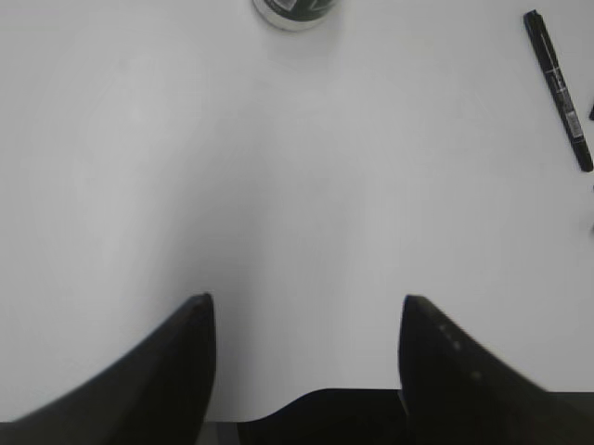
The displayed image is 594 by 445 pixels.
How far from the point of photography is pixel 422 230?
13.72 inches

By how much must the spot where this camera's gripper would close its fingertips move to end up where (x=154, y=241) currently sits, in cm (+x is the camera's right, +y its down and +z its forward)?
(-9.6, -1.2, 17.9)

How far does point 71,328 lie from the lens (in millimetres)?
289

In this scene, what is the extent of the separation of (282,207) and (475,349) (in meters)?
0.236

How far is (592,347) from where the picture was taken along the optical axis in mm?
394

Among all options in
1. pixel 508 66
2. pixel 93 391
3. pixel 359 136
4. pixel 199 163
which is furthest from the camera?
pixel 508 66

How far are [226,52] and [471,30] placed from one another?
0.189m

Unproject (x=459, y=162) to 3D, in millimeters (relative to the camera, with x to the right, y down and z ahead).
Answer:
(126, -34, 354)

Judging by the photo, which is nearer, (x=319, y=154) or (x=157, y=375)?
(x=157, y=375)

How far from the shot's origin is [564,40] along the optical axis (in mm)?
374

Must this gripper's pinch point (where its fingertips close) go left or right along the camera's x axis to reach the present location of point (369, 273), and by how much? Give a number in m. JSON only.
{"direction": "right", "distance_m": 0.051}

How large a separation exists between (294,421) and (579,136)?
315 millimetres

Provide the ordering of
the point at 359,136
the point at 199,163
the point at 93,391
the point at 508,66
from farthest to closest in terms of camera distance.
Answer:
the point at 508,66
the point at 359,136
the point at 199,163
the point at 93,391

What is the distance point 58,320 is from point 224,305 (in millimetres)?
102

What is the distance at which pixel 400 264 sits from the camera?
345mm

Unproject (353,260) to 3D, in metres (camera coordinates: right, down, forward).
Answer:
(0.041, 0.040, 0.335)

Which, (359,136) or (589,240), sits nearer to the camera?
(359,136)

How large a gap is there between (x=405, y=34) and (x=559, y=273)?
232 mm

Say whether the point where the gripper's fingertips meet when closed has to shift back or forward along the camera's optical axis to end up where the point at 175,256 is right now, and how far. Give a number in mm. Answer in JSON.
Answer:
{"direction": "forward", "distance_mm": 183}

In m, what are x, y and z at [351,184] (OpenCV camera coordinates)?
(0.039, -0.016, 0.332)

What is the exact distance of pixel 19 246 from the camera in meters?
0.279

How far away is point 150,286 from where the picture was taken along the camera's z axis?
30.0 centimetres

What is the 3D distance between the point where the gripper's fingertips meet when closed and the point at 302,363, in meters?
0.223

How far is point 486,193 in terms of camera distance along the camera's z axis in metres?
0.362

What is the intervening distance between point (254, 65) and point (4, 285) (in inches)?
8.21

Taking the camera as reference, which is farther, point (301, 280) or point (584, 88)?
point (584, 88)

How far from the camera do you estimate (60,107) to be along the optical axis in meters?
0.282
